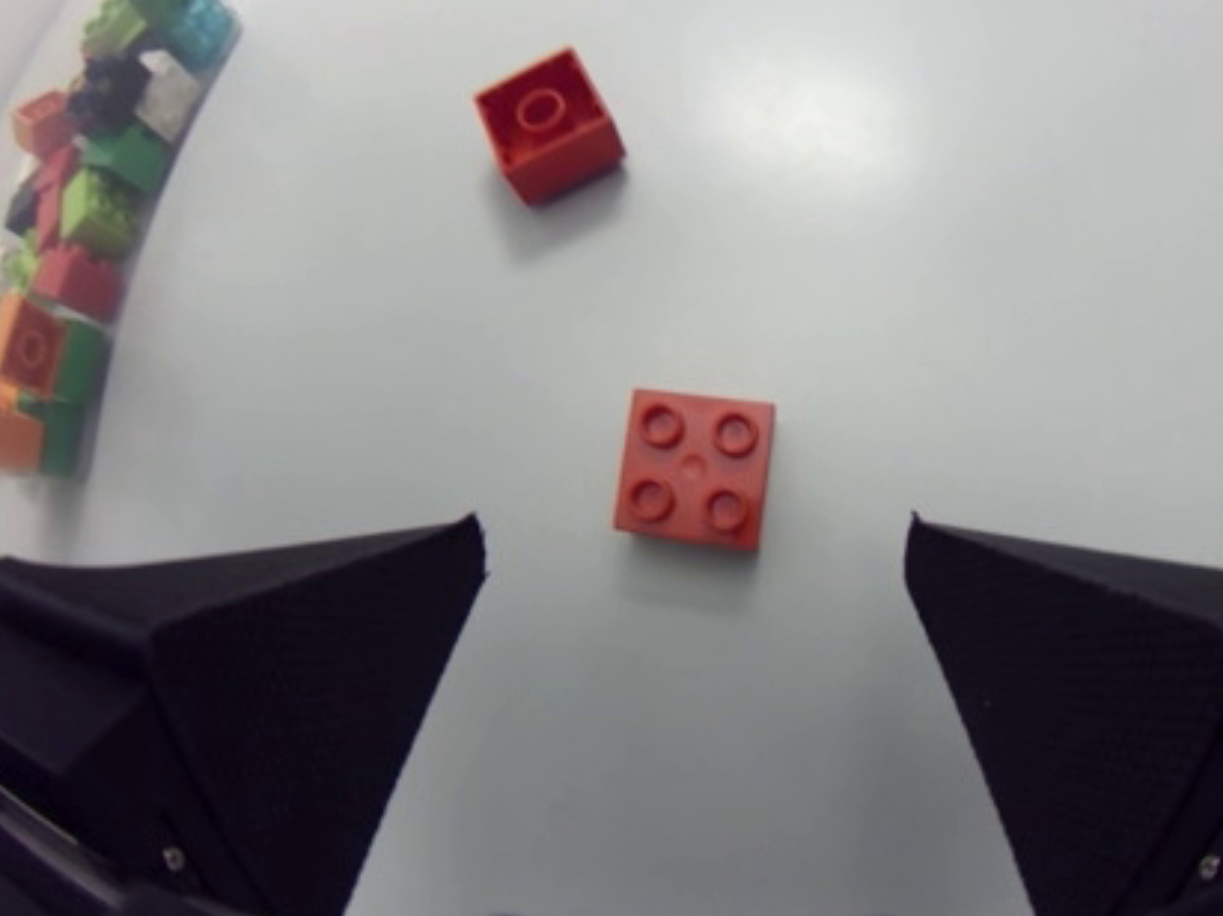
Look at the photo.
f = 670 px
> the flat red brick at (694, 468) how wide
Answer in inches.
1.2 inches.
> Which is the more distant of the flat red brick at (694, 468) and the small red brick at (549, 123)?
The small red brick.
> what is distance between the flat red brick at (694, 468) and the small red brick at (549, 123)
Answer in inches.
3.8 inches.
